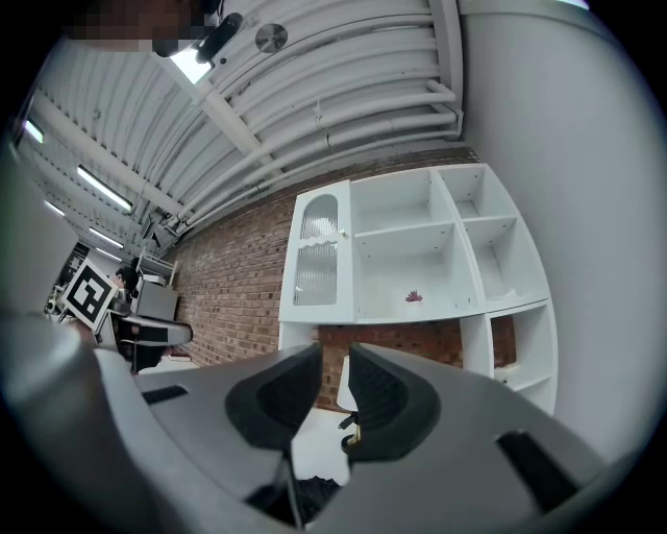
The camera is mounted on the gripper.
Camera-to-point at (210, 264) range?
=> Somewhere near 158.5 centimeters.
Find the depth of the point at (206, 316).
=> About 127.8 centimeters from the camera.
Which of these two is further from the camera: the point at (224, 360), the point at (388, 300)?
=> That would be the point at (224, 360).
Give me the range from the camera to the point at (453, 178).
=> About 61.6 centimeters.
